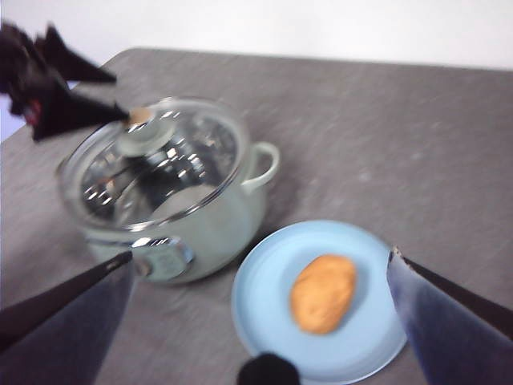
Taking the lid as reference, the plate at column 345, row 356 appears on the right side in the photo.
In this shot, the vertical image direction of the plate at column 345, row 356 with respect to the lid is down.
